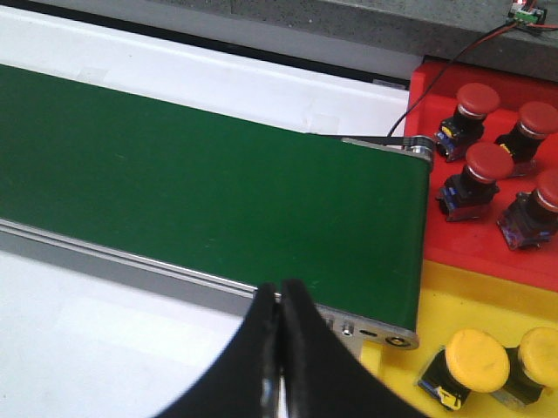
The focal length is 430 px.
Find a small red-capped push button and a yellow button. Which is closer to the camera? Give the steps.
Small red-capped push button: at (479, 99), depth: about 39.6 cm
Yellow button: at (477, 361), depth: about 26.2 cm
Depths: 26.2 < 39.6
Answer: yellow button
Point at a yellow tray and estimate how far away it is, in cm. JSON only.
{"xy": [459, 298], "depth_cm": 36.6}
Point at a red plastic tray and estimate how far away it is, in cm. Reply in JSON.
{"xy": [473, 246], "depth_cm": 39.4}
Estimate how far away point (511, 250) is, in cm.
39.1
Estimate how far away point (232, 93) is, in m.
0.50
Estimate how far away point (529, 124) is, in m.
0.38
